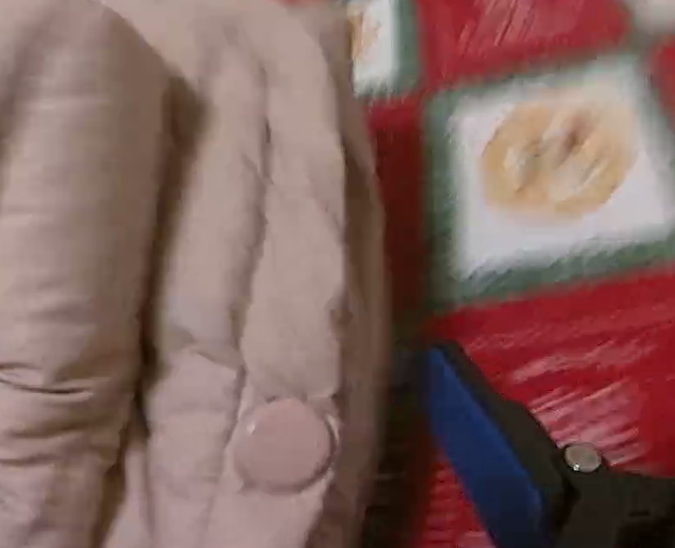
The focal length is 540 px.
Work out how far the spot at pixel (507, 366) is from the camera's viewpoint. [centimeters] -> 14.0
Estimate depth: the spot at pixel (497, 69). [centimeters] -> 19.6
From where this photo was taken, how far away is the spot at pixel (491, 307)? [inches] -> 5.9
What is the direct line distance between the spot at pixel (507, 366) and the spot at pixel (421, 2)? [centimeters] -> 18.0
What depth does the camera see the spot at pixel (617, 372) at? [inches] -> 5.0
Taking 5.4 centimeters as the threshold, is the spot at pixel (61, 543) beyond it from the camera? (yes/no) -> yes
